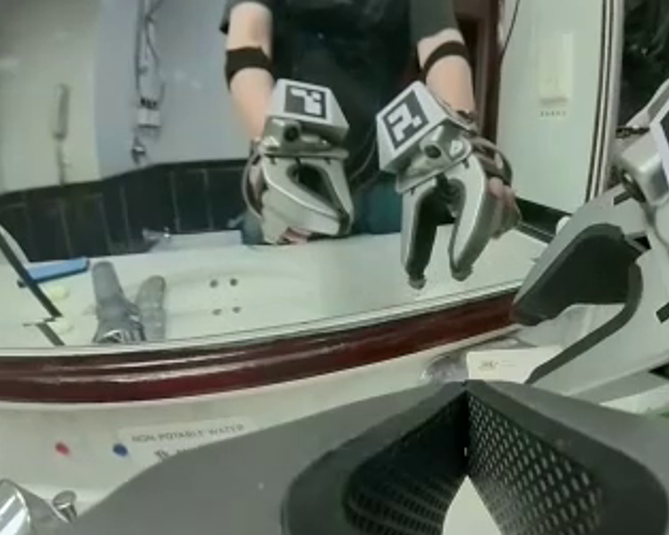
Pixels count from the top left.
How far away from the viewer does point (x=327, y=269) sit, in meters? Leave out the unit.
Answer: 0.678
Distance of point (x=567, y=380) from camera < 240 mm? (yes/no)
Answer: yes
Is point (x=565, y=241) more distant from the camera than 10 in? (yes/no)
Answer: no
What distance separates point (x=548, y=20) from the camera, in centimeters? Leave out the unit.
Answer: 47.4
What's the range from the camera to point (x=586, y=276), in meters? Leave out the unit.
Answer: 0.148
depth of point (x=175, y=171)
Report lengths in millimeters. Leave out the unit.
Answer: 2216
